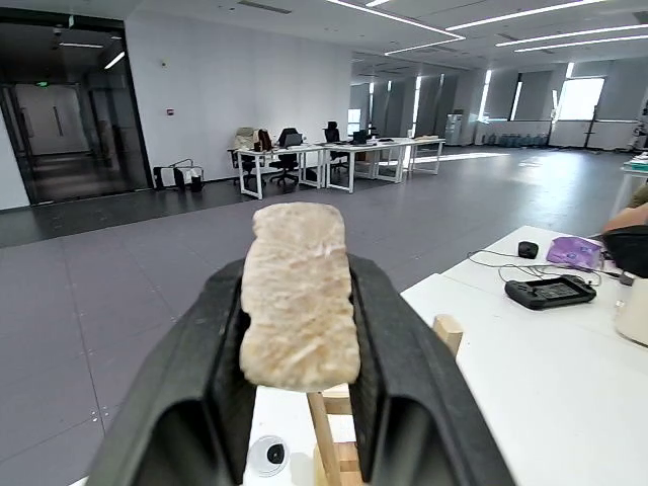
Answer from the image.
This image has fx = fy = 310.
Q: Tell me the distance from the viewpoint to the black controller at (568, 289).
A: 0.800 m
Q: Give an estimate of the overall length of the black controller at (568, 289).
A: 0.215 m
